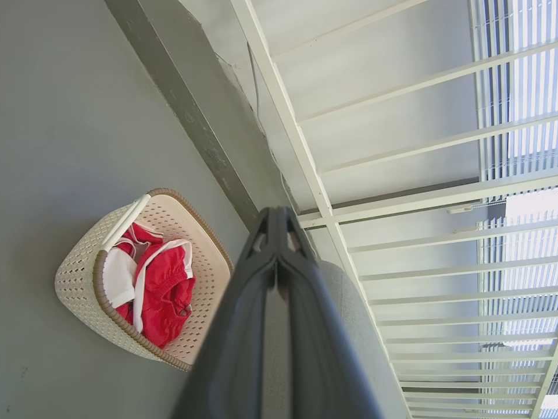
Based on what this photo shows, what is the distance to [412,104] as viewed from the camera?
3.116 feet

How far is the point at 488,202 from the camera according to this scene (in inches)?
38.58

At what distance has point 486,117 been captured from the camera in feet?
2.63

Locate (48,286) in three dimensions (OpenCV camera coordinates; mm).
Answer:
(-344, 115, 401)

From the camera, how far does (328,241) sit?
53.88 inches

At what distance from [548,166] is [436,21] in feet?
1.83

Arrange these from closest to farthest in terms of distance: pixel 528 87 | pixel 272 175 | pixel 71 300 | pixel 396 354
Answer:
pixel 71 300 → pixel 528 87 → pixel 272 175 → pixel 396 354

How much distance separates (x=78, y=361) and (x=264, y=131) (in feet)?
2.94

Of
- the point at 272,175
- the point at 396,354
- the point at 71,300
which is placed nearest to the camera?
the point at 71,300

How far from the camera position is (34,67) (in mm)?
423

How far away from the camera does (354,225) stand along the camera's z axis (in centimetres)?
129.6

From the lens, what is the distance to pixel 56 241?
16.58 inches

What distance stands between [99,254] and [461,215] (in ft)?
3.80

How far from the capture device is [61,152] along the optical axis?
17.64 inches

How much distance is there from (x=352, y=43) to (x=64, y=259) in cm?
95.8

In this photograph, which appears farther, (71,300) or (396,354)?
(396,354)

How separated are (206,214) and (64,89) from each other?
0.42 meters

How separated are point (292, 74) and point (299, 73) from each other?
2.7 cm

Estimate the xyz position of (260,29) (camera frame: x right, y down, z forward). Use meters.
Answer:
(-0.048, -0.460, 0.702)

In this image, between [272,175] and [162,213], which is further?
[272,175]

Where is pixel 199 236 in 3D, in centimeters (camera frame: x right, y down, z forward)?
(-15.7, 5.3, 55.7)

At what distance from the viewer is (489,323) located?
1260mm
